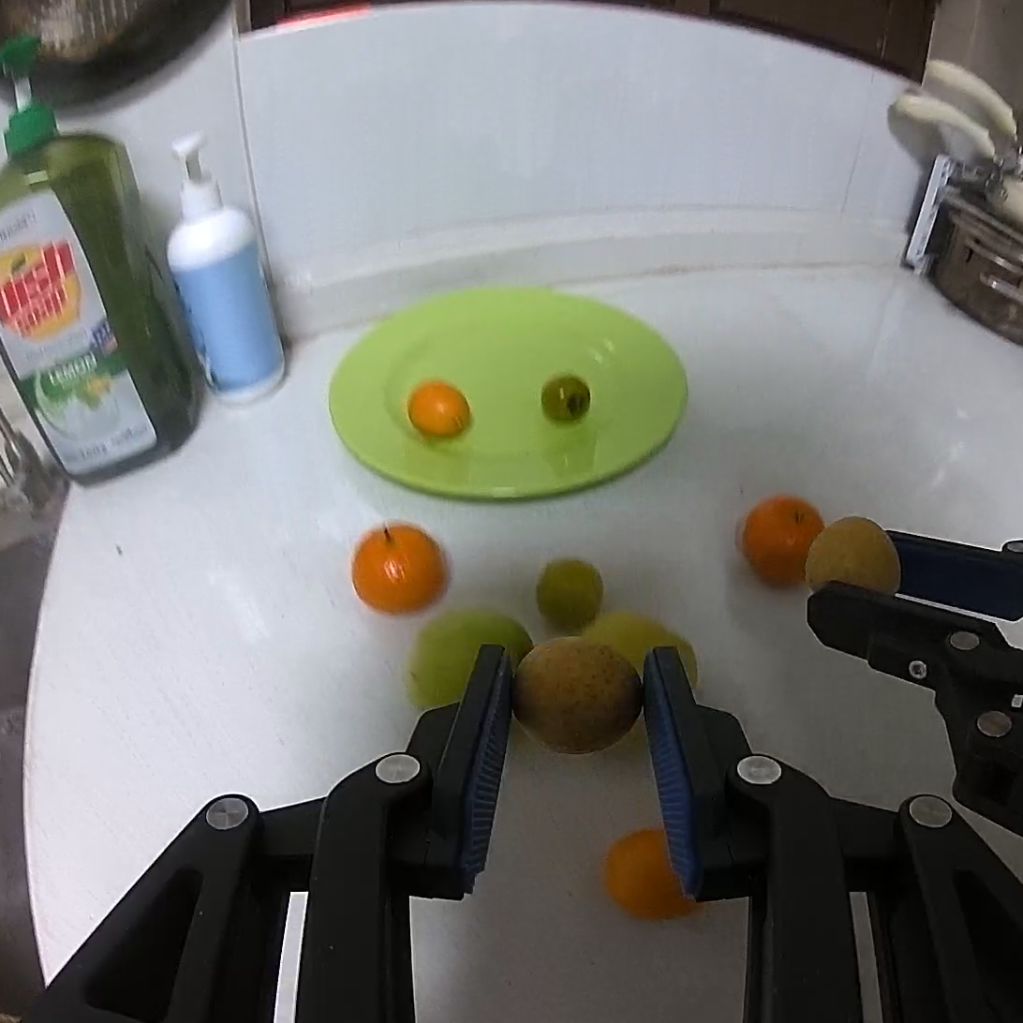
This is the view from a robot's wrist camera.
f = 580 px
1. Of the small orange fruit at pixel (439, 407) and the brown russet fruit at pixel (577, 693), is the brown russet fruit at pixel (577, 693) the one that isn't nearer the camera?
No.
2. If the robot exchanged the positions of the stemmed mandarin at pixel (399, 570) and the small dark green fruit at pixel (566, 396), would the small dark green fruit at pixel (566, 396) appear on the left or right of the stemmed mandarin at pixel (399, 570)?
Left.
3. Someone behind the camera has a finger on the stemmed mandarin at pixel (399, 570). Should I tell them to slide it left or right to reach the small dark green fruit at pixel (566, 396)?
Right.
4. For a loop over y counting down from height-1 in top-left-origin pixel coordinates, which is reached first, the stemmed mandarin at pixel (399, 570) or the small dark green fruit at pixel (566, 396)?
The stemmed mandarin.
